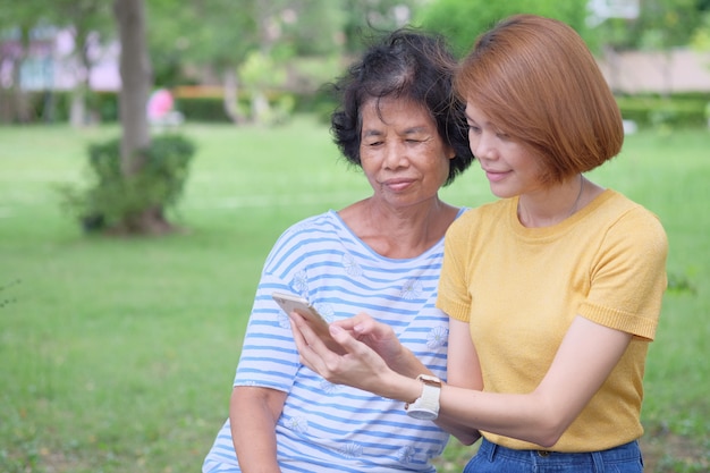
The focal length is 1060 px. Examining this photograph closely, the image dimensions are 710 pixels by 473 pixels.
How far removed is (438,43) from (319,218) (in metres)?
0.54

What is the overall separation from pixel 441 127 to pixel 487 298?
0.53 m

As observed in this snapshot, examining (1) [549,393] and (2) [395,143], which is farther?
(2) [395,143]

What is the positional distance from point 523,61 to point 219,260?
832 centimetres

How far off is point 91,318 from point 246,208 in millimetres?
6700

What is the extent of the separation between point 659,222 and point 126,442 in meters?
3.42

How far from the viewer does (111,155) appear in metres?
11.7

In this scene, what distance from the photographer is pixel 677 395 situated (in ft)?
18.4

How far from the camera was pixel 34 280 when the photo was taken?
9.08 meters

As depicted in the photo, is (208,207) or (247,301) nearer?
(247,301)

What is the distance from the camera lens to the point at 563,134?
2.05 metres

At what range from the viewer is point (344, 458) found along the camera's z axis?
2.51 m

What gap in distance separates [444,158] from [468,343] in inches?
20.1

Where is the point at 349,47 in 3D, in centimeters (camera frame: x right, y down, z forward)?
(-22, -834, 4659)

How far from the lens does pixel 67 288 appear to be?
28.8 ft

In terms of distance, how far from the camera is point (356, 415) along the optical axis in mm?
2510

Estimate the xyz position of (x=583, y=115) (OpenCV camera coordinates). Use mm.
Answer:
(444, -236, 2057)

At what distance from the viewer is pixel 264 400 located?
253 centimetres

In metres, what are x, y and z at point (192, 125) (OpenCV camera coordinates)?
(-5.74, -3.92, 37.31)

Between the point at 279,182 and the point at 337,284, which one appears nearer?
the point at 337,284

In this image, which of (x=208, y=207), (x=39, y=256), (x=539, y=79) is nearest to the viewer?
(x=539, y=79)

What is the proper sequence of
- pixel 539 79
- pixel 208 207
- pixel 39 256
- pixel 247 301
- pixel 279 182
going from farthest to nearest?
1. pixel 279 182
2. pixel 208 207
3. pixel 39 256
4. pixel 247 301
5. pixel 539 79

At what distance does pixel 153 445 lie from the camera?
4887 millimetres
